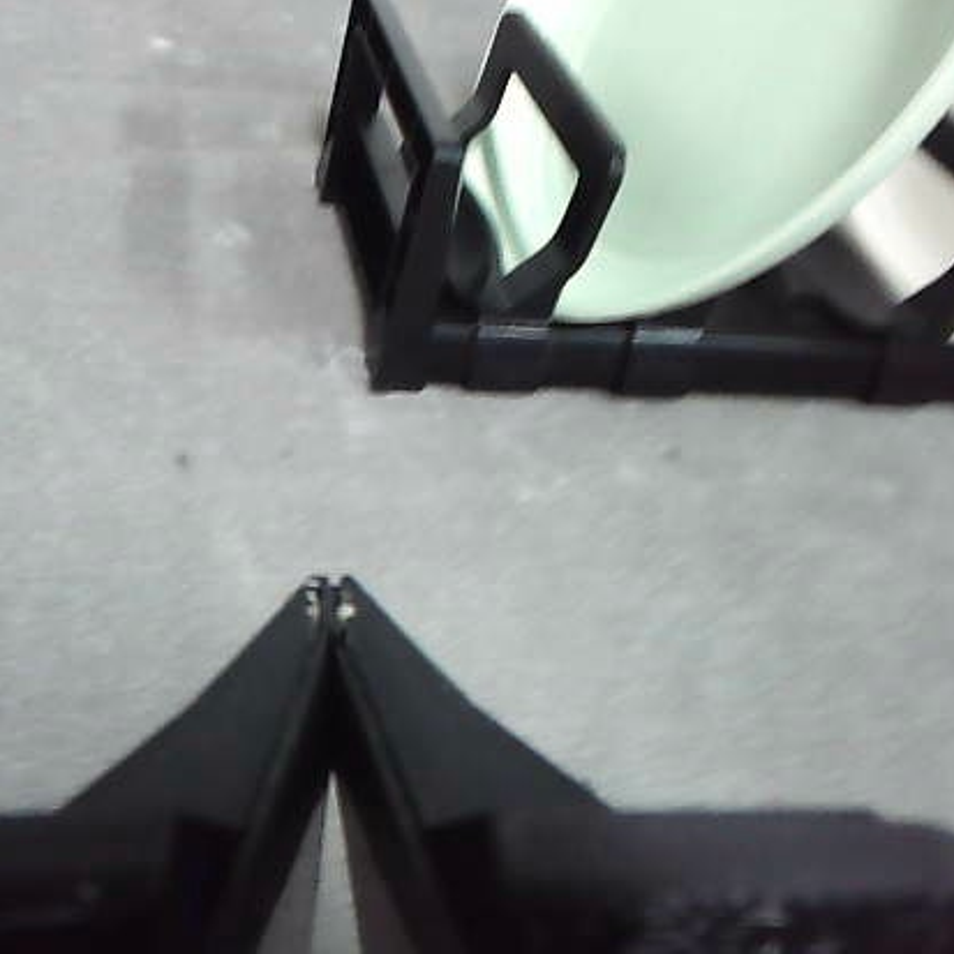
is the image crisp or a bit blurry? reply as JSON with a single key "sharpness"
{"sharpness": "a bit blurry"}

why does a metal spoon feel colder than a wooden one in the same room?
Metal conducts heat away from your hand faster than wood does.

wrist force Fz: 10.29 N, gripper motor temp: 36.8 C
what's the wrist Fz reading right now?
The wrist Fz reading is 10.29 N.

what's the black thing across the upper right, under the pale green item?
a dish rack

In your own frame, how far and which ways do you need to move to touch the green plate at column 749, row 63, in millimeters? Format: JSON Count left and down and forward as positive.
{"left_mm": -125, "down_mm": -56, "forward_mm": 216}

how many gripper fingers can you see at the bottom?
two fingers

